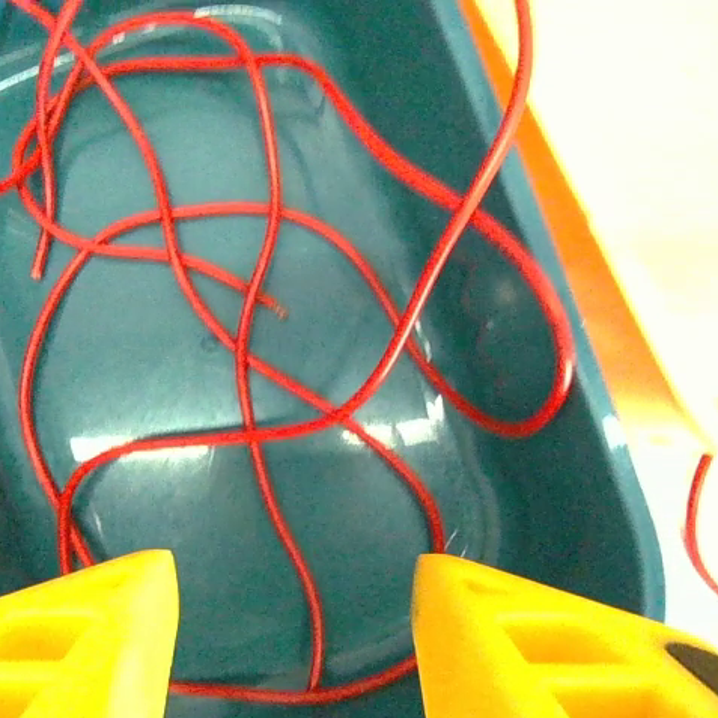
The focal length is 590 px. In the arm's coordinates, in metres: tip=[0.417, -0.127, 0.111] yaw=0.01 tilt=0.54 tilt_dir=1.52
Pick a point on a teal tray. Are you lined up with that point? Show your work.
Teal tray: at (572, 453)
Spot straight below the gripper: (283, 502)
Error right in the picture: about 0.069 m
Error up in the picture: about 0.018 m
Picture right, in the arm's axes = (cos(yaw), sin(yaw)) = (cos(0.01), sin(0.01)) = (1.000, 0.010)
Picture up, in the arm's axes = (-sin(yaw), cos(yaw)) = (-0.010, 1.000)
Move = error right * picture right + error up * picture up = 0.069 * (1.000, 0.010) + 0.018 * (-0.010, 1.000) = (0.069, 0.019) m
Goal = tip + move = (0.417, -0.127) + (0.069, 0.019) = (0.486, -0.108) m
Length of the move = sqrt(0.069^2 + 0.019^2) = 0.072 m
Lined up (within 0.02 m)? 0.072 >= 0.02, so no
